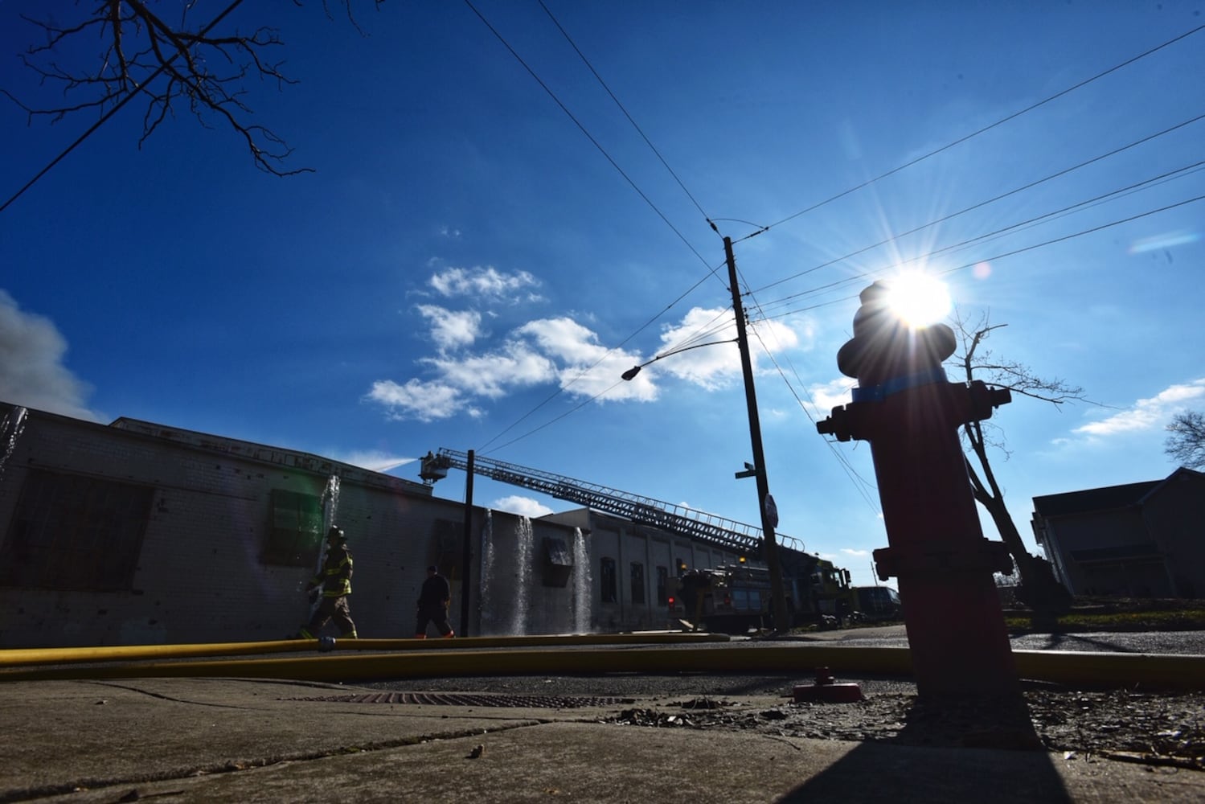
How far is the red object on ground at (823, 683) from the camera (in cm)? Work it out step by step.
Edges: (792, 689), (862, 689)
True span ≈ 31.6 cm
Span in the image = 862 − 792 = 70 px
Focal length ≈ 590 px
Distance from the camera = focal length × true span ÷ span in the image = 590 × 31.6 ÷ 70 = 266.3 cm
